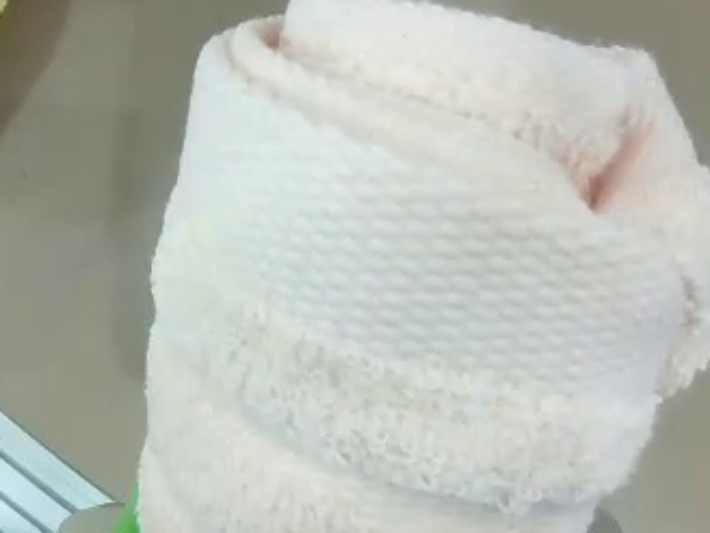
Question: Estimate the distance between the camera and point [527, 250]. Give it in cm. A rough figure will do.
Answer: 7

Question: How far away from the viewer does point [643, 256] sit, in cm? A rough figure will do.
Answer: 8

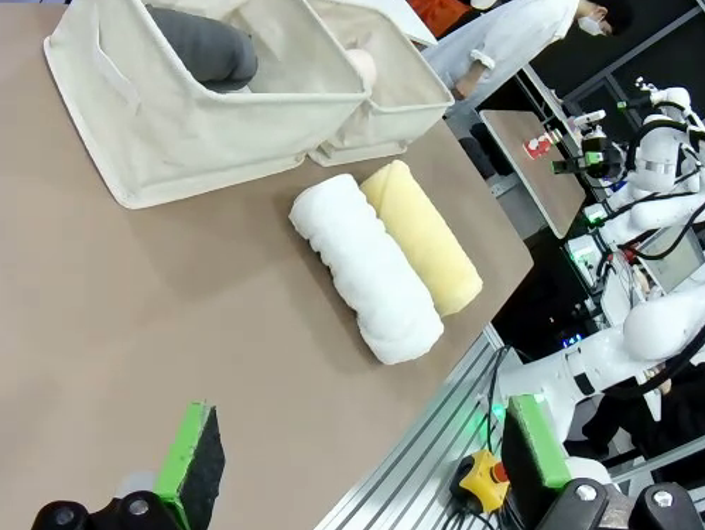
Question: Estimate the distance between the camera and point [188, 334]. Give it in cm. A rough figure will do.
Answer: 40

Question: How far away from the viewer does point [279, 214] sit, in cm? A rough figure will do.
Answer: 56

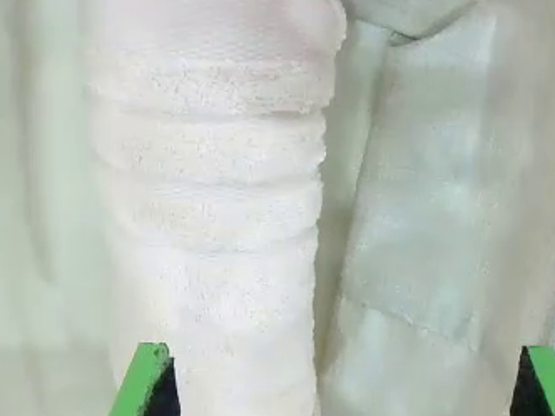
Question: Estimate the distance between the camera and point [189, 214]. Give it in cm. A rough figure will do.
Answer: 16

Question: How far away from the viewer does point [184, 269] sit, in cm? A rough figure will do.
Answer: 17

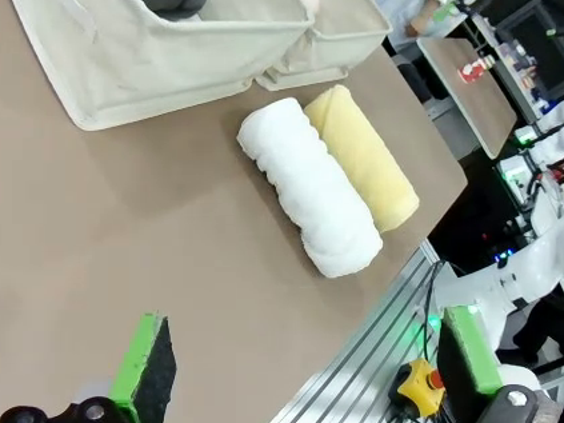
Question: Estimate the distance between the camera and point [100, 139]. Give it in cm. A rough figure will do.
Answer: 42

Question: How far away from the viewer does point [559, 88] sit, in cm? A rough figure will do.
Answer: 350

